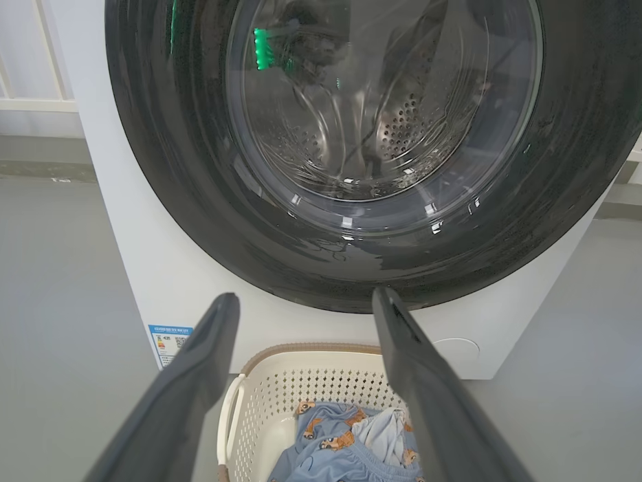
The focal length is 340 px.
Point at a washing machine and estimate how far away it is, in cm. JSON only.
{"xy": [351, 146], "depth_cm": 38.6}
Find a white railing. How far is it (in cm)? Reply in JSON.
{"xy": [64, 107], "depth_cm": 105.9}
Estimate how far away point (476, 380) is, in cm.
58.1
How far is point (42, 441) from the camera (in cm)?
44.6
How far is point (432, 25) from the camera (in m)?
0.307
